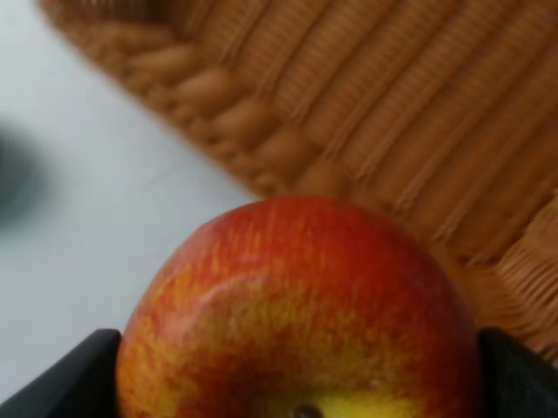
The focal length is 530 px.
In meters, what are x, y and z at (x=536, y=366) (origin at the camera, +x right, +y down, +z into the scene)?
(0.047, 0.029, 0.099)

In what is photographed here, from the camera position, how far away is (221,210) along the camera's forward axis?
0.293m

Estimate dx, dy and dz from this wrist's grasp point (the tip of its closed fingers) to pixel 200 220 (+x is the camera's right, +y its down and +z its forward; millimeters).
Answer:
(-47, -24, 174)

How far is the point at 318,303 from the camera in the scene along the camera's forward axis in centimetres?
8.1

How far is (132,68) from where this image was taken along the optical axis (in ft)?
0.736

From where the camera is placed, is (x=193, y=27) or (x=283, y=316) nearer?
(x=283, y=316)

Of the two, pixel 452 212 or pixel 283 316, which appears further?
pixel 452 212

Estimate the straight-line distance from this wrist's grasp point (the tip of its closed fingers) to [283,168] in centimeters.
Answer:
12.8

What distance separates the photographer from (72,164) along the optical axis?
0.297 m

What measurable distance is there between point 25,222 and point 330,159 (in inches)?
6.89

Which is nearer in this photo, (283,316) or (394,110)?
(283,316)

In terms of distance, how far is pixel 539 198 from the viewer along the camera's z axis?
0.892 feet

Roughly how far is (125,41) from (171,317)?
18.5cm

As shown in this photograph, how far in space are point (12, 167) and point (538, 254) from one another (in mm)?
280

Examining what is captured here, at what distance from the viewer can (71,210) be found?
11.78 inches

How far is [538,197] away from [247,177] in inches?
6.04

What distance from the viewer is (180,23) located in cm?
27.0

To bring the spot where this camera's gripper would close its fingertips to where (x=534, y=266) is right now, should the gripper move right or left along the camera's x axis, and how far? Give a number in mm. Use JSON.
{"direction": "right", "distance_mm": 117}

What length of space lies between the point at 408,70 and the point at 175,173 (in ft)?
0.445

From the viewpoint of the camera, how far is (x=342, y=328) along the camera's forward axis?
0.266 ft

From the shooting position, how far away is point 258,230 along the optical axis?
0.090 meters

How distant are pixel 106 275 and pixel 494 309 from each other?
0.668 ft

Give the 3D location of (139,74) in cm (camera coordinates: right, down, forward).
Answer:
(-5.9, -5.7, 22.4)

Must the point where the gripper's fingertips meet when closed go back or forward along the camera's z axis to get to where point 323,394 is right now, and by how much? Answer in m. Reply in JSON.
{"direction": "back", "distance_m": 0.033}

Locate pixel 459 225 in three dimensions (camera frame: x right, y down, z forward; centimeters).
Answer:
(9.1, 0.8, 27.2)
